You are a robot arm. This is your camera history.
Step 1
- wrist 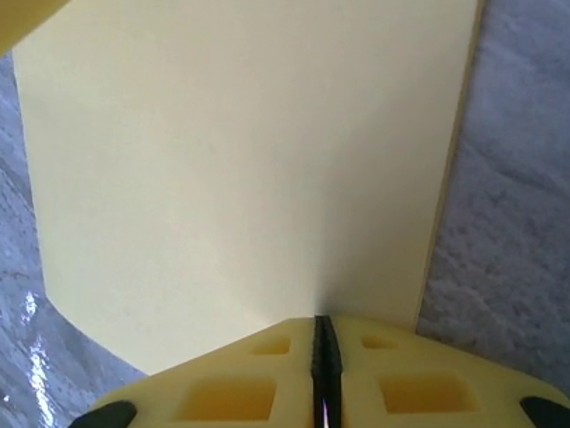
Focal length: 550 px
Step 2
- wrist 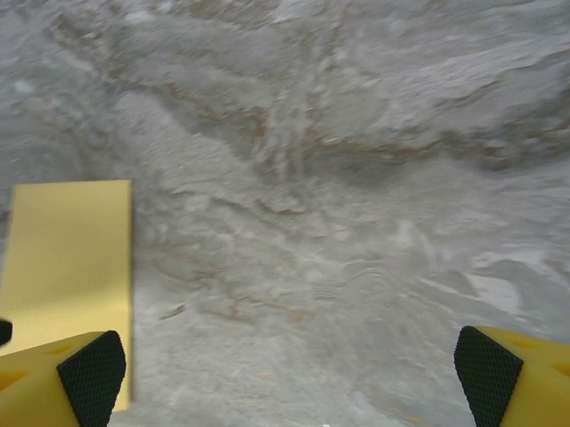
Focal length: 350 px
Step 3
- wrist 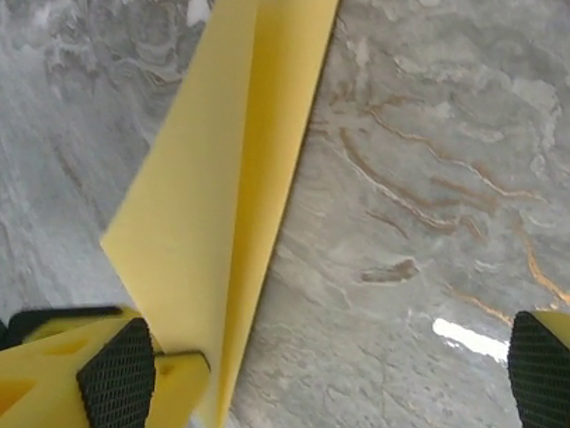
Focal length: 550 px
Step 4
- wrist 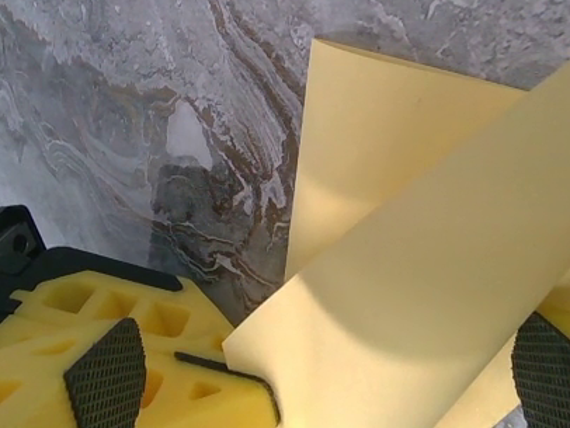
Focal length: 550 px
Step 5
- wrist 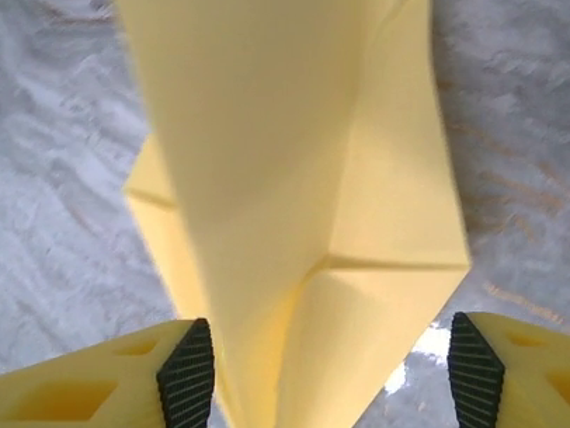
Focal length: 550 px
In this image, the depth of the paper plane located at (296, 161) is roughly 15 centimeters.
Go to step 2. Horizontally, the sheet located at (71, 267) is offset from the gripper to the left.
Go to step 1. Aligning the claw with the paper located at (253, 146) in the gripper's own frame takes 1 centimeter left and 3 centimeters up.
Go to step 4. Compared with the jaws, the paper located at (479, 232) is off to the right.
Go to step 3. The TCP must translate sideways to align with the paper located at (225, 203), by 3 centimeters left.
